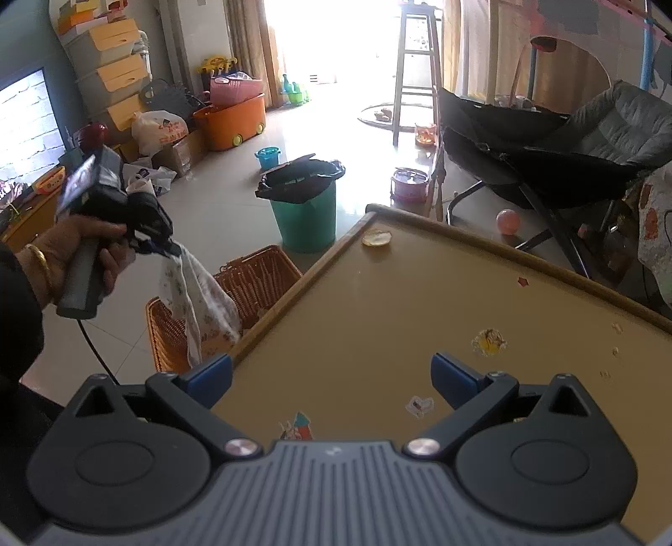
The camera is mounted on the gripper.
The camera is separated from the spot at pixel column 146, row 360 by 81.6 centimeters.
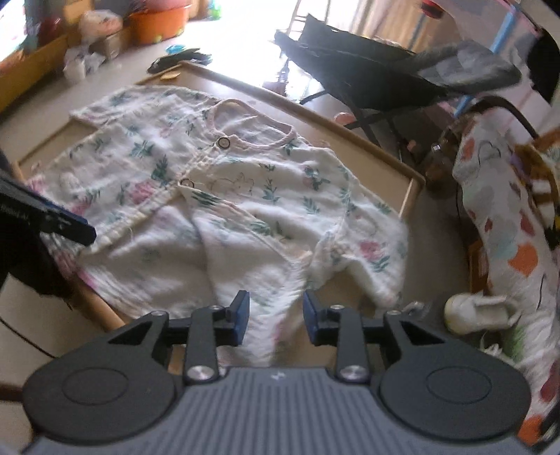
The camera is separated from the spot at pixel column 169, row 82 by 36.8 centimeters.
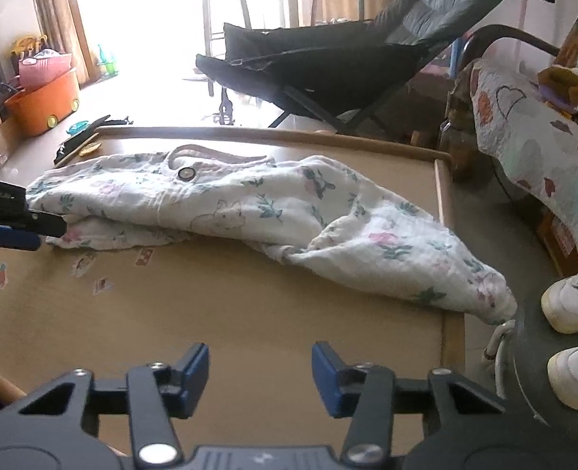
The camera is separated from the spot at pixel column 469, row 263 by 22.7 centimeters.
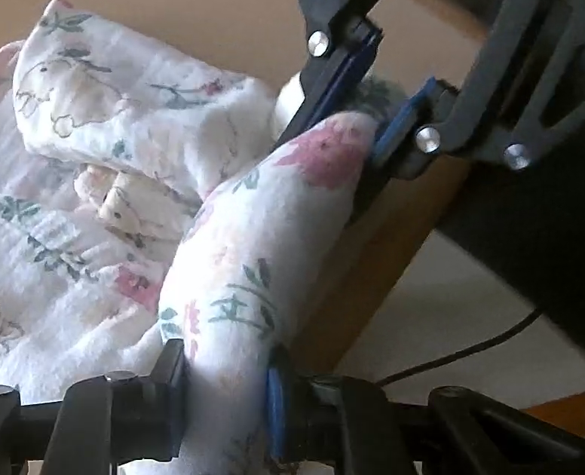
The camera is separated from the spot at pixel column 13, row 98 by 21.9 centimeters.
